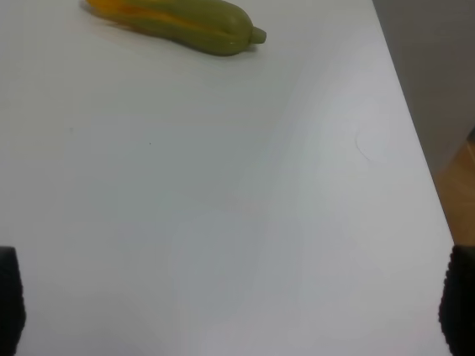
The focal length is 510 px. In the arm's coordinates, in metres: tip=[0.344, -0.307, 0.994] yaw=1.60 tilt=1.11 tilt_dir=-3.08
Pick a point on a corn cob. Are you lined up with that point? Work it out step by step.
Corn cob: at (176, 16)
Going straight down, the gripper lands: below the image
Error right in the image ≈ -0.055 m
Error up in the image ≈ 0.392 m
Image right, in the arm's axes = (cos(yaw), sin(yaw)) = (cos(1.60), sin(1.60)) = (-0.029, 1.000)
Image up, in the arm's axes = (-sin(yaw), cos(yaw)) = (-1.000, -0.029)
Move = error right · image right + error up · image up = -0.055 · (-0.029, 1.000) + 0.392 · (-1.000, -0.029) = (-0.390, -0.066) m
New position = tip + move = (0.344, -0.307) + (-0.390, -0.066) = (-0.046, -0.373) m
Length of the move = √((-0.390)² + (-0.066)²) = 0.396 m
Lined up (within 0.02 m)? 0.396 ≥ 0.02, so no
